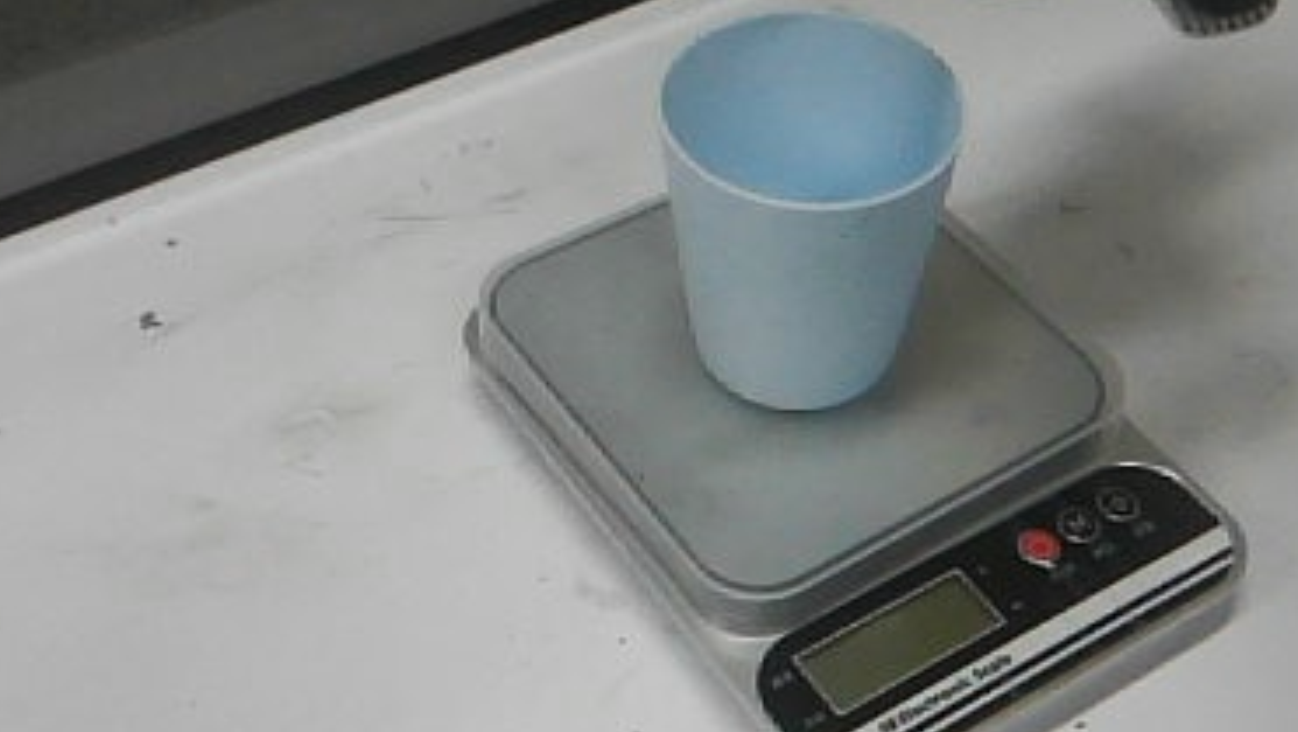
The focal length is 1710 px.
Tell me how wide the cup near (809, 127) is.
65 millimeters, roughly.
